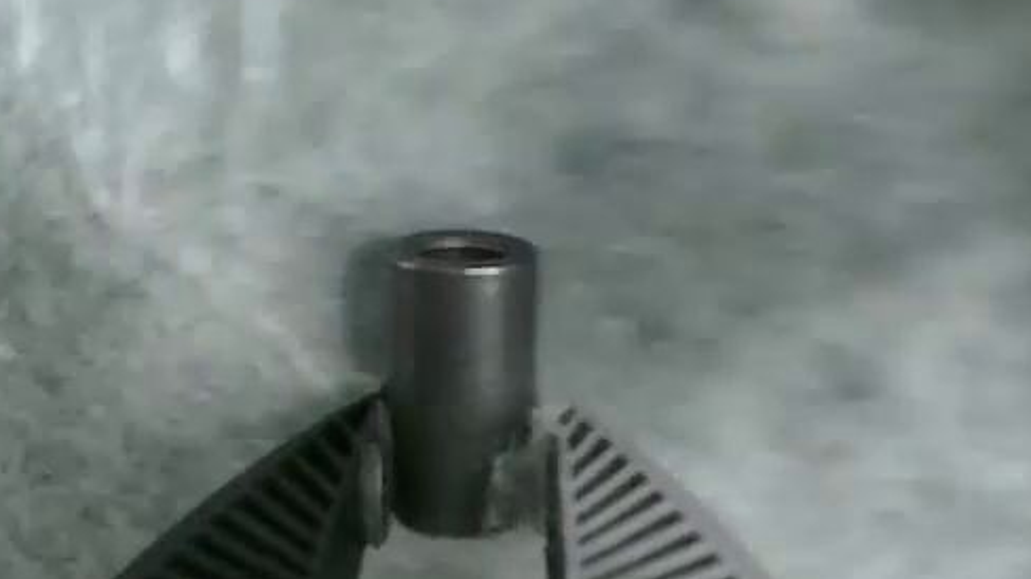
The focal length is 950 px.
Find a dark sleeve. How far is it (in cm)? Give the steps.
Position in the image: (459, 322)
Edge pixels: (457, 536), (462, 231)
Size in the image = √((462 - 457)² + (536 - 231)²) = 305 px
Real size ≈ 3.8 cm
Depth = focal length × real size / size in the image = 950 × 3.8 / 305 = 11.8 cm
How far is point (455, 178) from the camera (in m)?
0.117
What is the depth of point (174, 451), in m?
0.138
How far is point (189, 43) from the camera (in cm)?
12.0
